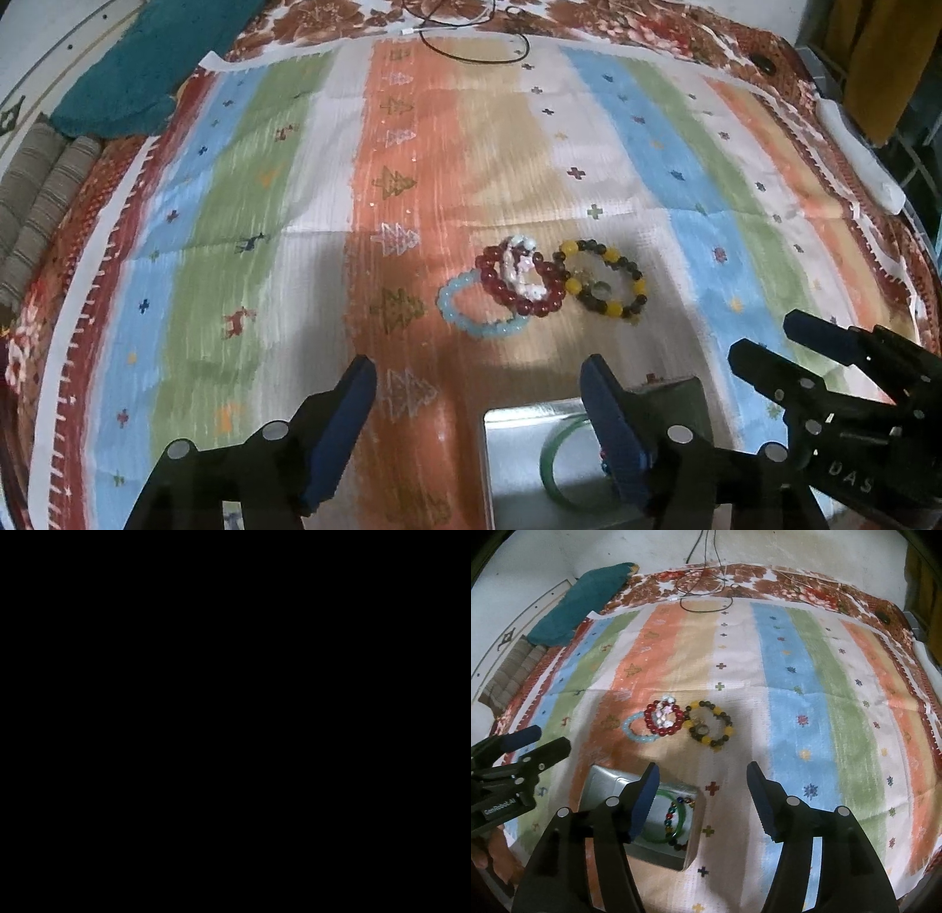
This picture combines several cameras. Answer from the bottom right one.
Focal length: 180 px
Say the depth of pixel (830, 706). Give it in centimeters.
27.0

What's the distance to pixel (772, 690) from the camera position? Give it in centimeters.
29.5

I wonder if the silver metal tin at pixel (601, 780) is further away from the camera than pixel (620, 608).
no

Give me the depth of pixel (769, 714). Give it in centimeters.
27.2

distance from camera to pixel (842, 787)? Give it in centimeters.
19.9

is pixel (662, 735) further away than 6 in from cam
yes

